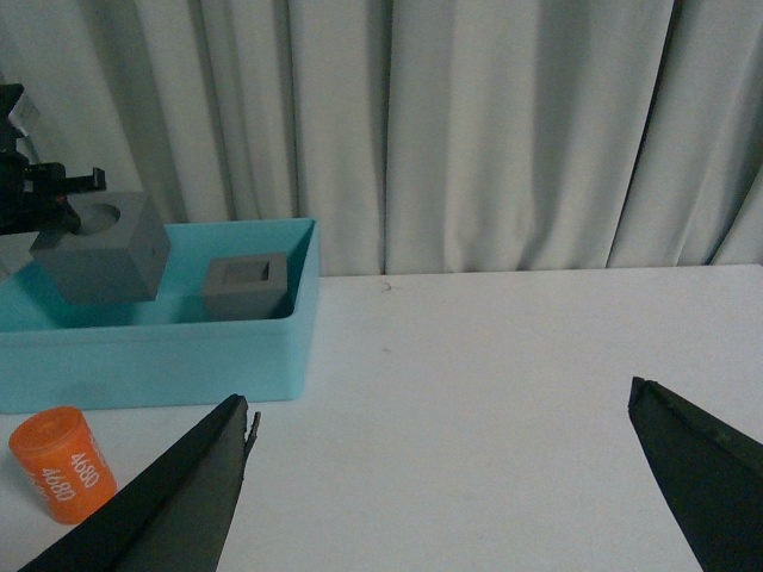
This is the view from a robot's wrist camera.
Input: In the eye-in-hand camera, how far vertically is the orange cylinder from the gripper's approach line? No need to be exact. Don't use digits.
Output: down: nineteen centimetres
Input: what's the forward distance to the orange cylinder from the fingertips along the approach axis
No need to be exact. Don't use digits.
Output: fifteen centimetres
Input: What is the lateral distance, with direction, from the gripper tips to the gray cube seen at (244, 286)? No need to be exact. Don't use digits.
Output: left: fifteen centimetres
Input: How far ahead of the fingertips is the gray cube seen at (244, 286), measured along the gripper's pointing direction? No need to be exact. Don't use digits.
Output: thirty-six centimetres
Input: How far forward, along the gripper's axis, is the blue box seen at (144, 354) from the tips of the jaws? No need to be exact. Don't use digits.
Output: twenty-six centimetres
